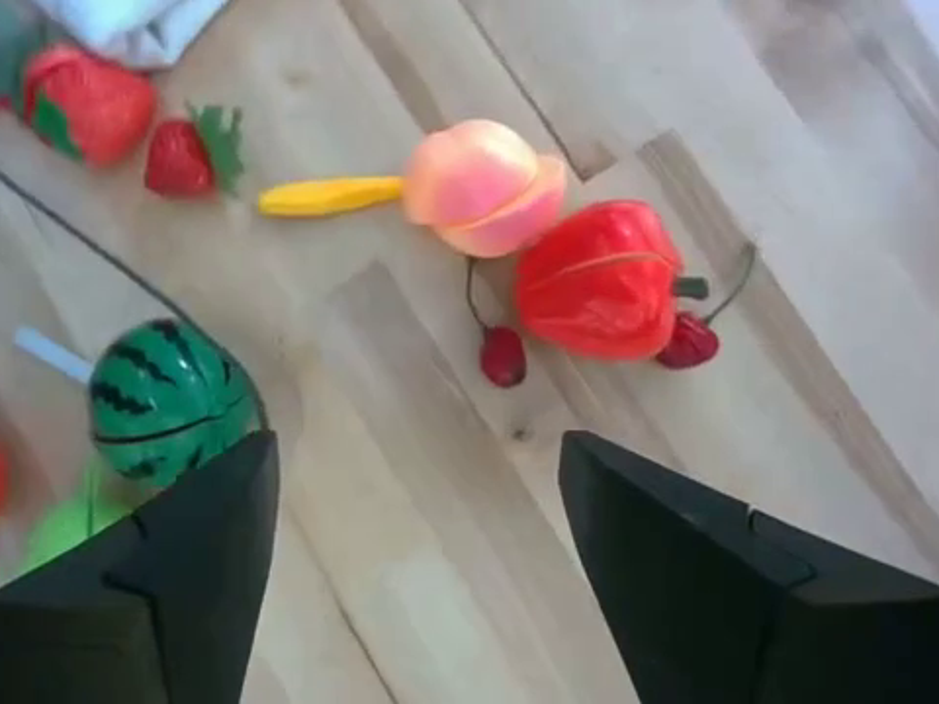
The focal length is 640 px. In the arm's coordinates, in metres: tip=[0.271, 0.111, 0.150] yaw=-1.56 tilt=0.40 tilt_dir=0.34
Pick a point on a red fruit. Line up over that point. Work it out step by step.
Red fruit: at (503, 360)
Spot straight below the gripper: (454, 400)
Gap right in the picture ≈ 0.020 m
Gap up in the picture ≈ 0.016 m
Picture right, in the arm's axes = (cos(yaw), sin(yaw)) = (cos(-1.56), sin(-1.56)) = (0.011, -1.000)
Picture up, in the arm's axes = (-sin(yaw), cos(yaw)) = (1.000, 0.011)
Move = gap right · picture right + gap up · picture up = 0.020 · (0.011, -1.000) + 0.016 · (1.000, 0.011) = (0.016, -0.020) m
New position = tip + move = (0.271, 0.111) + (0.016, -0.020) = (0.287, 0.091) m
Distance to move = √(0.016² + (-0.020)²) = 0.026 m
Lined up before the move (within 0.02 m)? 0.026 ≥ 0.02, so no
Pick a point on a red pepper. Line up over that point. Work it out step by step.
Red pepper: at (599, 286)
Spot straight below the gripper: (454, 400)
Gap right in the picture ≈ 0.050 m
Gap up in the picture ≈ 0.041 m
Picture right, in the arm's axes = (cos(yaw), sin(yaw)) = (cos(-1.56), sin(-1.56)) = (0.011, -1.000)
Picture up, in the arm's axes = (-sin(yaw), cos(yaw)) = (1.000, 0.011)
Move = gap right · picture right + gap up · picture up = 0.050 · (0.011, -1.000) + 0.041 · (1.000, 0.011) = (0.042, -0.050) m
New position = tip + move = (0.271, 0.111) + (0.042, -0.050) = (0.313, 0.061) m
Distance to move = √(0.042² + (-0.050)²) = 0.065 m
Lined up before the move (within 0.02 m)? 0.065 ≥ 0.02, so no
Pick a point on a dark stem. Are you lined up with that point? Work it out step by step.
Dark stem: at (752, 247)
Spot straight below the gripper: (454, 400)
Gap right in the picture ≈ 0.122 m
Gap up in the picture ≈ 0.063 m
Picture right, in the arm's axes = (cos(yaw), sin(yaw)) = (cos(-1.56), sin(-1.56)) = (0.011, -1.000)
Picture up, in the arm's axes = (-sin(yaw), cos(yaw)) = (1.000, 0.011)
Move = gap right · picture right + gap up · picture up = 0.122 · (0.011, -1.000) + 0.063 · (1.000, 0.011) = (0.064, -0.121) m
New position = tip + move = (0.271, 0.111) + (0.064, -0.121) = (0.335, -0.010) m
Distance to move = √(0.064² + (-0.121)²) = 0.137 m
Lined up (within 0.02 m)? 0.137 ≥ 0.02, so no
